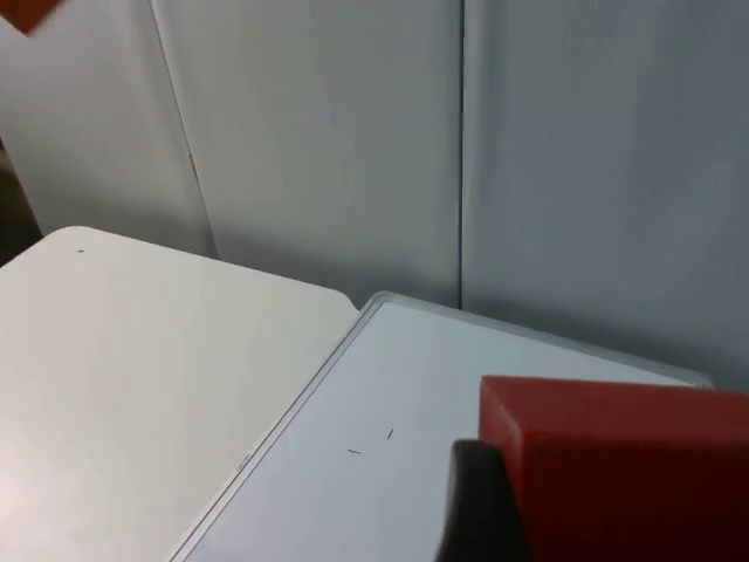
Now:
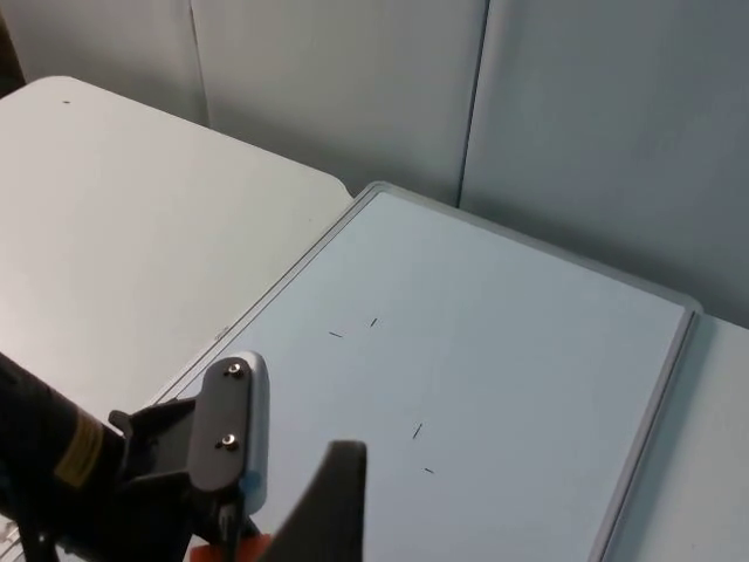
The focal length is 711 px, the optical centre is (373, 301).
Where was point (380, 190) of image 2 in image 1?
[384, 300]
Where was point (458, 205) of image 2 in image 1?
[460, 305]
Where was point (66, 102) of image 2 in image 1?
[79, 251]
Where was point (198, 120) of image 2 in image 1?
[203, 250]
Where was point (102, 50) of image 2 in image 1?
[109, 197]
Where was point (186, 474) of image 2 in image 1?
moved
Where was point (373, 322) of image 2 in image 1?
[389, 434]
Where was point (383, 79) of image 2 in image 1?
[373, 198]
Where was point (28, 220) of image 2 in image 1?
[50, 371]
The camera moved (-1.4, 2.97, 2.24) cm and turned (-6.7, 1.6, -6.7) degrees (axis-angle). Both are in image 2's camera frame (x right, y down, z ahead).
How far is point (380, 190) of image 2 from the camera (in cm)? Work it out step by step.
Same point in image 1: (384, 300)
Lens distortion: small
Corrected for the turn = (384, 300) rotated by (6.7, -1.6, 6.7) degrees = (369, 217)
Disparity in y = 217 − 190 = 27 px
Pixels from centre = 217 − 301 = -84 px
Depth = (focal length × move down − pixels from centre × move ahead) ÷ disparity = (711 × 2.97 − (-84) × 2.24) ÷ 27 = (2111.67 − (-188.16)) ÷ 27 = 2299.83 ÷ 27 = 85.2 cm
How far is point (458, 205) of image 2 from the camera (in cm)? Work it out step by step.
Same point in image 1: (460, 305)
Lens distortion: small
Corrected for the turn = (460, 305) rotated by (6.7, -1.6, 6.7) degrees = (444, 231)
Disparity in y = 231 − 205 = 26 px
Pixels from centre = 231 − 301 = -70 px
Depth = (focal length × move down − pixels from centre × move ahead) ÷ disparity = (711 × 2.97 − (-70) × 2.24) ÷ 26 = (2111.67 − (-156.8)) ÷ 26 = 2268.47 ÷ 26 = 87.2 cm
